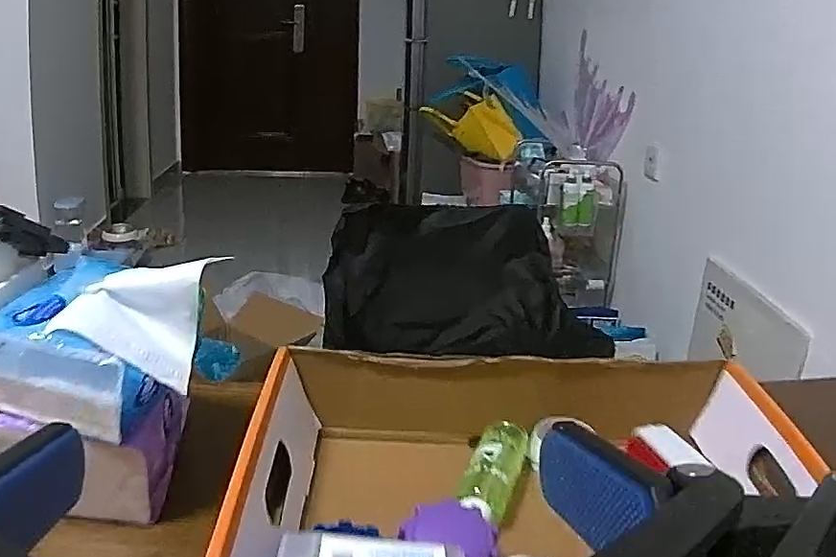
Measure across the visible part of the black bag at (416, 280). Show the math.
Real size ~ 50.2 cm
Endpoints: (323, 280), (555, 282)
Apparent size = sqrt((555 - 323)**2 + (282 - 280)**2) = 232 px
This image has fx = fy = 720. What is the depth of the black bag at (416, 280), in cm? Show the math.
Distance from the camera = focal length * real size / apparent size = 720 * 50.2 / 232 = 155.8 cm
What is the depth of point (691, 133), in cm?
151.1
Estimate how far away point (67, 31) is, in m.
2.846
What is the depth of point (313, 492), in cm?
44.4
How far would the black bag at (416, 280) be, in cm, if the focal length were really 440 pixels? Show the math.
Distance from the camera = focal length * real size / apparent size = 440 * 50.2 / 232 = 95.2 cm
